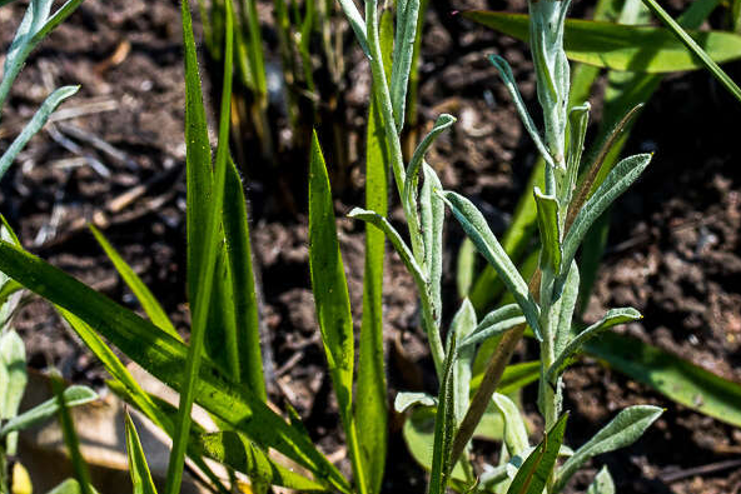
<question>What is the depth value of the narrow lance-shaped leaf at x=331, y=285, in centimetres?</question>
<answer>35.7 centimetres</answer>
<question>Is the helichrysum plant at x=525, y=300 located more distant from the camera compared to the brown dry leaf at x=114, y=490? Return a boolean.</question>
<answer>false</answer>
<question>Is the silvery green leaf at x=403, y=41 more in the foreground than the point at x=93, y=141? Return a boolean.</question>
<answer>true</answer>
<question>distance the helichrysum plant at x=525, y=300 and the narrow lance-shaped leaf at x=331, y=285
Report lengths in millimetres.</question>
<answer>44 millimetres</answer>
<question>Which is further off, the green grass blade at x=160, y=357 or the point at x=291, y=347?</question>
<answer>the point at x=291, y=347</answer>
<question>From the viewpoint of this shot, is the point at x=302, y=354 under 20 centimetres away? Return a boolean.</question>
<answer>false</answer>
